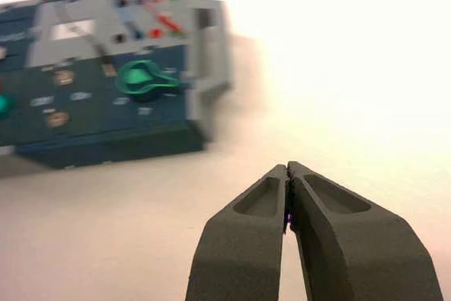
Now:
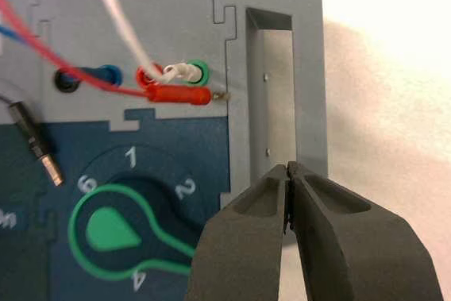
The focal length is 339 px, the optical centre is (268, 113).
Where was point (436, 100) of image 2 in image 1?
[296, 62]
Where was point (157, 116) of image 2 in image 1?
[157, 47]
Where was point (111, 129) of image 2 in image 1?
[137, 54]
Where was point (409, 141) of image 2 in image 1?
[285, 82]
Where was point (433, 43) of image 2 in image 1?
[291, 39]
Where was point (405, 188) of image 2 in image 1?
[285, 103]
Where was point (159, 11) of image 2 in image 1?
[161, 12]
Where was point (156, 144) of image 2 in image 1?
[156, 57]
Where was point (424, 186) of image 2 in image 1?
[295, 101]
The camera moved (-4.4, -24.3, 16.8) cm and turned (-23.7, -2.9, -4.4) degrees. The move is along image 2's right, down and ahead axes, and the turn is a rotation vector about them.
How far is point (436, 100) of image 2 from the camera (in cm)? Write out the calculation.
In image 1: (296, 62)
Lens distortion: small
Corrected for the turn = (296, 62) rotated by (23.7, 2.9, 4.4) degrees = (330, -98)
Shift in y = -98 - 100 = -198 px
Pixels from centre = -98 - 113 = -211 px
Depth = (focal length * move down - pixels from centre * move ahead) / shift = (339 * (-24.3) - (-211) * 16.8) / (-198) = (-8237.7 - (-3544.8)) / (-198) = -4692.9 / (-198) = 23.7 cm
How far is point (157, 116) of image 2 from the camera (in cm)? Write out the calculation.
In image 1: (157, 47)
Lens distortion: small
Corrected for the turn = (157, 47) rotated by (23.7, 2.9, 4.4) degrees = (168, -129)
Shift in y = -129 - 116 = -245 px
Pixels from centre = -129 - 113 = -242 px
Depth = (focal length * move down - pixels from centre * move ahead) / shift = (339 * (-24.3) - (-242) * 16.8) / (-245) = (-8237.7 - (-4065.6)) / (-245) = -4172.1 / (-245) = 17.0 cm
